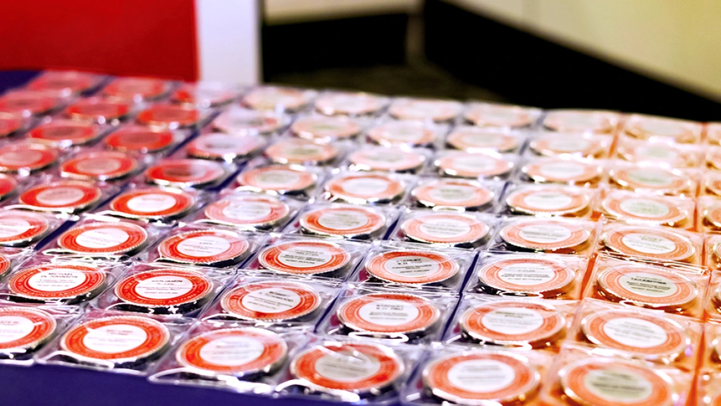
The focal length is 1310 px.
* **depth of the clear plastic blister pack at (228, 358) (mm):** 522
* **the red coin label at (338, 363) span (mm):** 45
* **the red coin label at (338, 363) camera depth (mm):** 519
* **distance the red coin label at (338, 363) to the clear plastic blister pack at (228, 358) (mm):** 44
